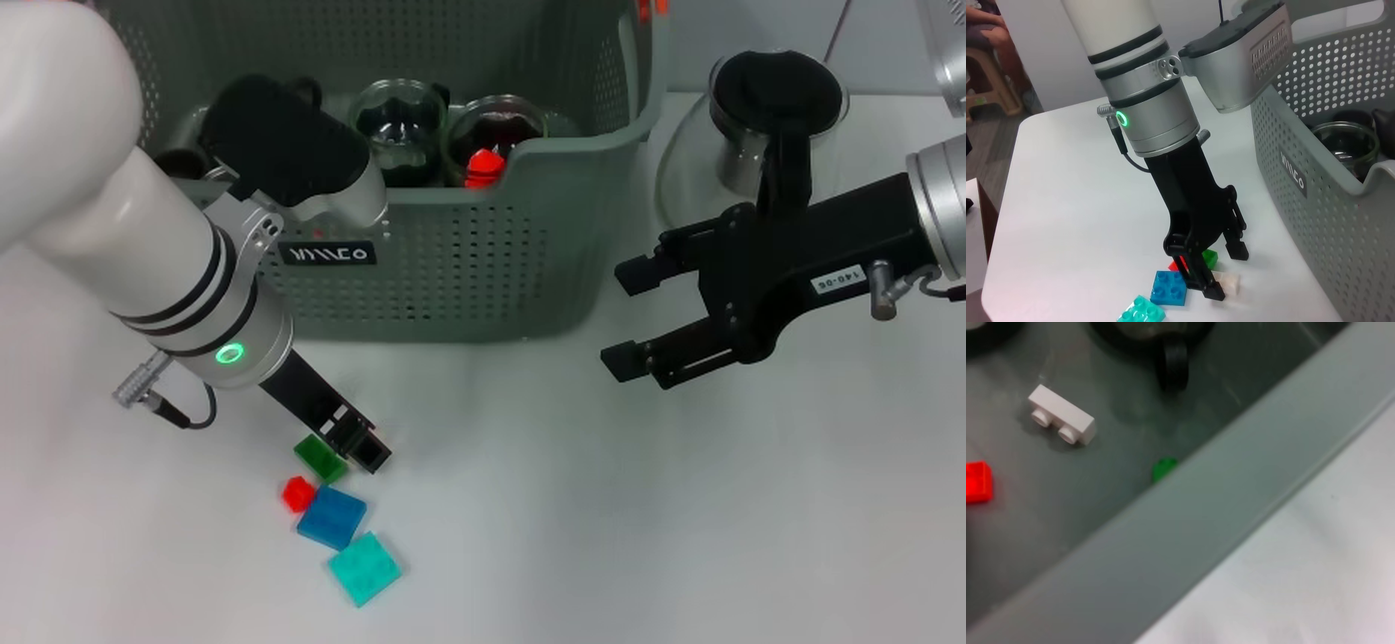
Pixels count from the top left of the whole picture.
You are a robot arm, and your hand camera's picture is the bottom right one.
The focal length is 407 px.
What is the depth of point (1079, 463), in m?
0.210
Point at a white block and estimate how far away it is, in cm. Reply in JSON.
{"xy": [1062, 415], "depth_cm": 20.1}
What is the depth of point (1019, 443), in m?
0.210
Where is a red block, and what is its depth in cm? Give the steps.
Location: (978, 483)
Edges: (979, 461), (979, 503)
Apparent span = 503 - 461 = 42 px
True span ≈ 2.1 cm
Distance from the camera = focal length · true span / apparent span = 407 · 2.1 / 42 = 20.4 cm
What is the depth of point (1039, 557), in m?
0.194
